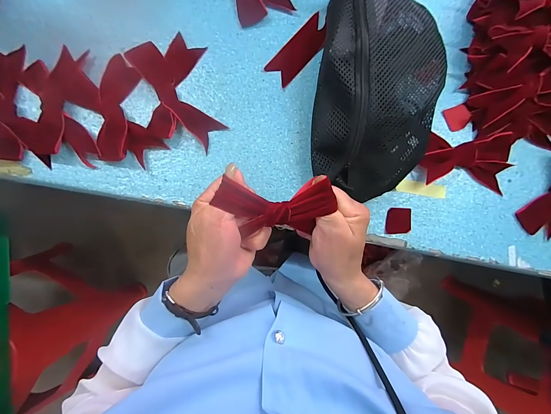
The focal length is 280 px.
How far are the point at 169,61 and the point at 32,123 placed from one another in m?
0.177

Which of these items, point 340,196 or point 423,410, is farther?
point 340,196

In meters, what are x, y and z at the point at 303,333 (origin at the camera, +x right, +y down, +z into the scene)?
(0.027, 0.124, 0.275)

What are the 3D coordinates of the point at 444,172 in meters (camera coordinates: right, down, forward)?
(0.224, -0.046, 0.372)

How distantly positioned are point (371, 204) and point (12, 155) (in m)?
0.444

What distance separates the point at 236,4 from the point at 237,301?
0.391 m

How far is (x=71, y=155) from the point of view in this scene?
34.4cm

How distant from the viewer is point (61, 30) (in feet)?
1.166

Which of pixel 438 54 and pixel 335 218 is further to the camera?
pixel 438 54

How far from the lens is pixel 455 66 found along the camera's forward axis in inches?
15.94

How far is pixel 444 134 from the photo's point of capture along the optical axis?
1.277ft

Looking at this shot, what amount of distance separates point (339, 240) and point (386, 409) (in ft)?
0.435

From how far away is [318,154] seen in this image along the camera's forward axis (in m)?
0.337

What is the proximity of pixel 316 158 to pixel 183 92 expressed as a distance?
193 millimetres

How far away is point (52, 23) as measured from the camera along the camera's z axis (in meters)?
0.355

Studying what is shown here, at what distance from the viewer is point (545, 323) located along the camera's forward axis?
676 mm

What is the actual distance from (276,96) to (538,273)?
43.4 centimetres

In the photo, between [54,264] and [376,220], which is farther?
[54,264]

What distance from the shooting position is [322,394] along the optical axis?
21.6 cm

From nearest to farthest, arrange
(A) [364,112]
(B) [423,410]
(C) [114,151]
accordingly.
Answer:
1. (B) [423,410]
2. (A) [364,112]
3. (C) [114,151]

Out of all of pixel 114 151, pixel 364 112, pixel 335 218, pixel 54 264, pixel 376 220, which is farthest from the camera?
pixel 54 264

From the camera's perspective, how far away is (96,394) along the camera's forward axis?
0.876ft

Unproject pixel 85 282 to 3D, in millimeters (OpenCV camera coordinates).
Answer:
(-615, 243, 909)
